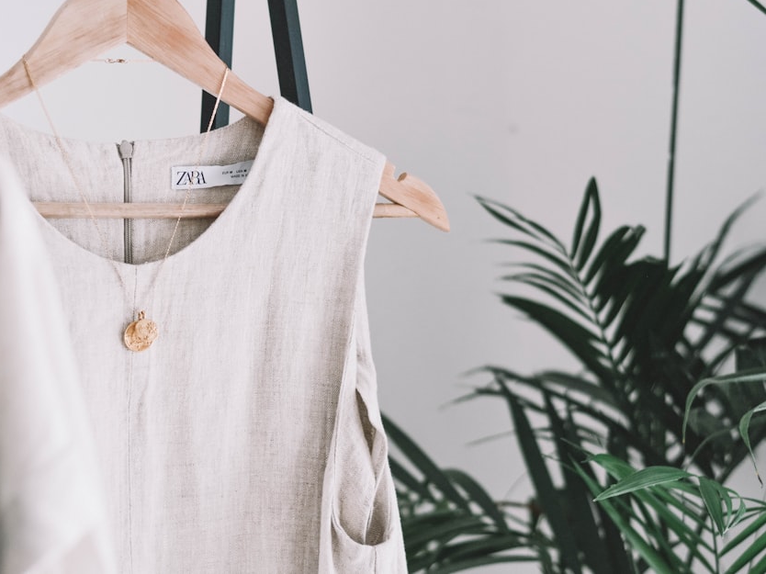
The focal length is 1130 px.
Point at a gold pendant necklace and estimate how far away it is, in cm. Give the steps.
Position in the image: (140, 325)
Endpoints: (25, 58), (149, 347)
Size in pixels = √((149 − 25)² + (347 − 58)²) = 314 px
True size ≈ 20.1 cm
Depth = focal length × true size / size in pixels = 1130 × 20.1 / 314 = 72.3 cm
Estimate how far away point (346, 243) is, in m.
0.74
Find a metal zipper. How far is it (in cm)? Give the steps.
Position in the image: (127, 169)
Endpoints: (126, 140), (129, 263)
Size in pixels = √((129 − 126)² + (263 − 140)²) = 123 px
True size ≈ 8.5 cm
Depth = focal length × true size / size in pixels = 1130 × 8.5 / 123 = 78.1 cm
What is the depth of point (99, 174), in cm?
78.5
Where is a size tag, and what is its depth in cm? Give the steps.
Position in the image: (209, 175)
Endpoints: (171, 180), (248, 172)
Size in pixels = √((248 − 171)² + (180 − 172)²) = 77 px
True size ≈ 5.4 cm
Depth = focal length × true size / size in pixels = 1130 × 5.4 / 77 = 79.2 cm
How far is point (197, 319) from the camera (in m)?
0.73
